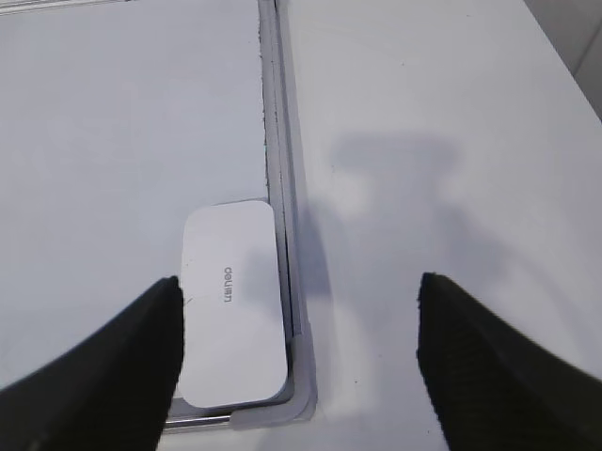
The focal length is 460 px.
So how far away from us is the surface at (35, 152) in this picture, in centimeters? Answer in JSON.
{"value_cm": 37.8}
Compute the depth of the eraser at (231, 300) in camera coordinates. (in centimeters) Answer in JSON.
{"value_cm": 30.0}
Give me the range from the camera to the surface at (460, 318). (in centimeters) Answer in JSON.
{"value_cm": 9.5}
